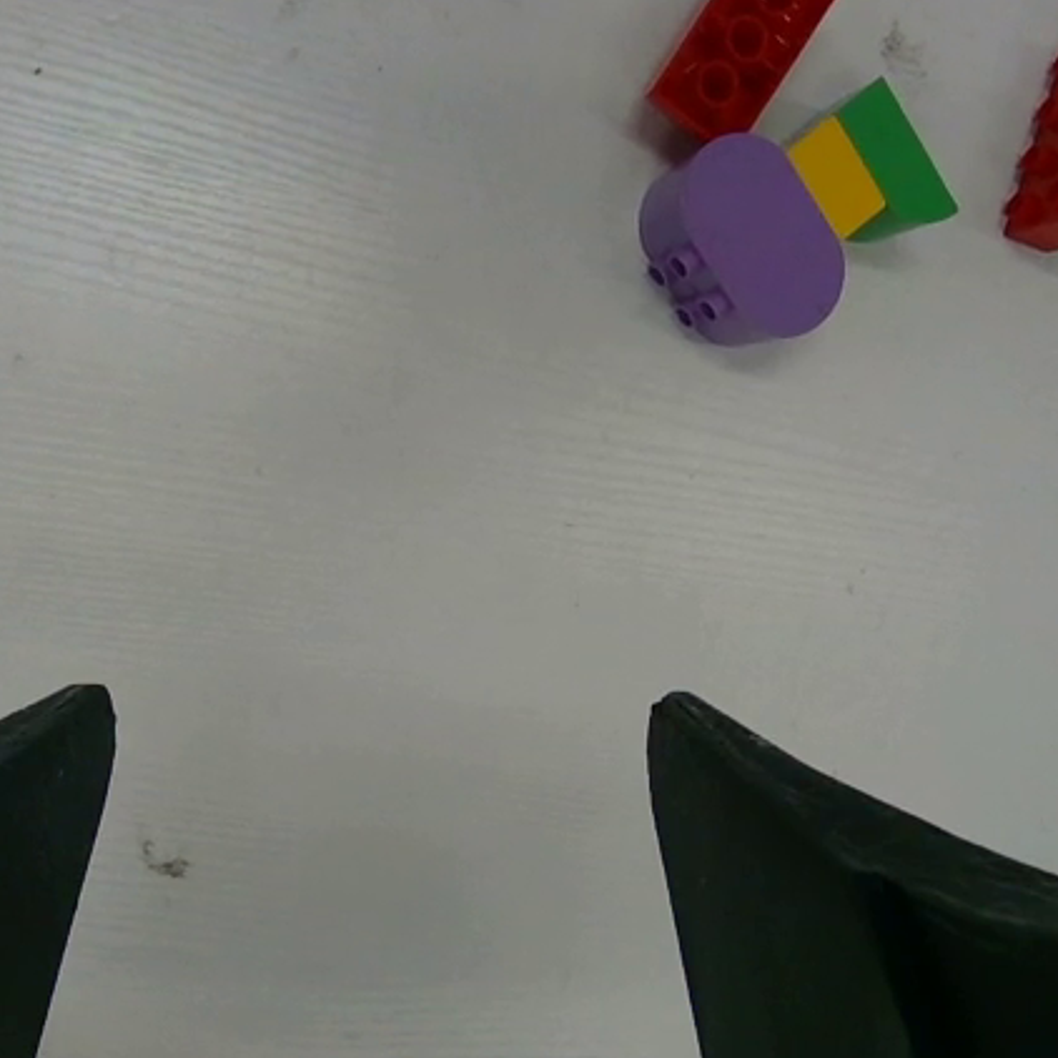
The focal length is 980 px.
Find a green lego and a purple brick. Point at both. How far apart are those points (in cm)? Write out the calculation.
Green lego: at (873, 119), depth ≈ 28.6 cm
Purple brick: at (738, 244), depth ≈ 28.3 cm
Difference in the image plane ≈ 5.7 cm
Depth difference = 28.6 - 28.3 = 0.3 cm
Total distance = √(difference in the image plane² + depth difference²) = √(5.7² + 0.3²) = 5.7 cm
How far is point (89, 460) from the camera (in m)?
0.29
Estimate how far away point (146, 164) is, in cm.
28.2
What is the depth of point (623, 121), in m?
0.30
